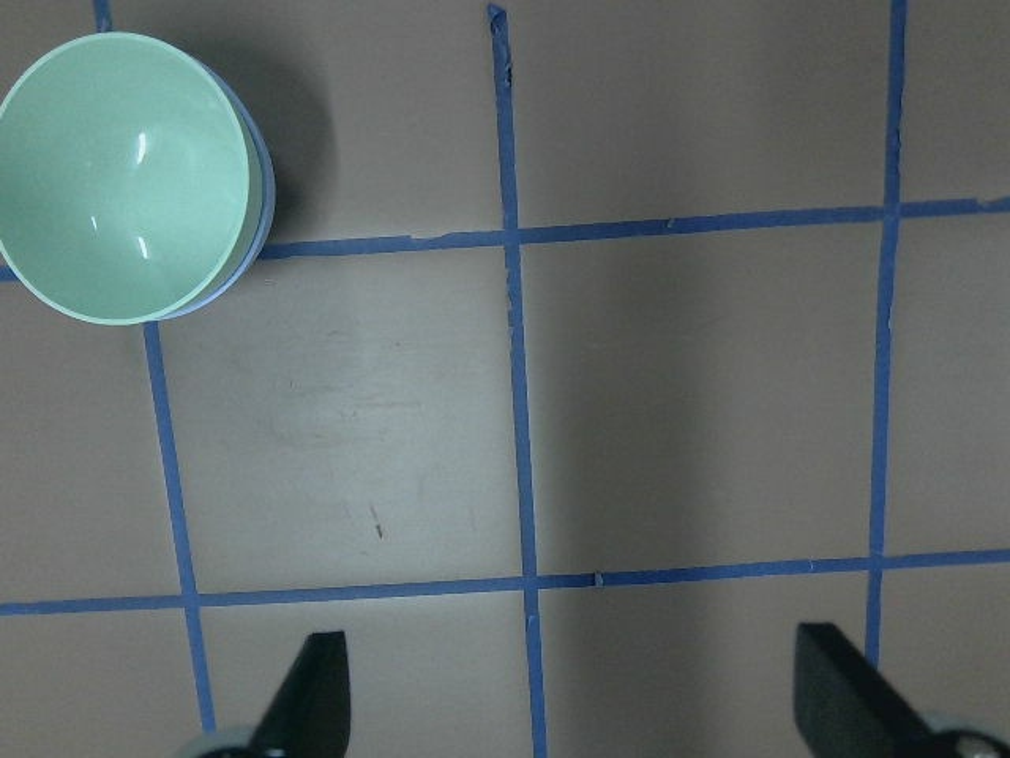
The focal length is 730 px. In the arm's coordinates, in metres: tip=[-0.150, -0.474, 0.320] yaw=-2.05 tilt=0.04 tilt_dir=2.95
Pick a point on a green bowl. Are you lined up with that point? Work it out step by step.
Green bowl: pixel (131, 169)
Spot straight below the gripper: (525, 394)
Error right in the picture ~ -0.237 m
Error up in the picture ~ 0.147 m
Picture right, in the arm's axes = (cos(yaw), sin(yaw)) = (cos(-2.05), sin(-2.05)) = (-0.461, -0.887)
Picture up, in the arm's axes = (-sin(yaw), cos(yaw)) = (0.887, -0.461)
Move = error right * picture right + error up * picture up = -0.237 * (-0.461, -0.887) + 0.147 * (0.887, -0.461) = (0.240, 0.142) m
Goal = tip + move = (-0.150, -0.474) + (0.240, 0.142) = (0.090, -0.332) m
Distance to move = sqrt(0.240**2 + 0.142**2) = 0.279 m
Lined up (within 0.02 m)? 0.279 >= 0.02, so no
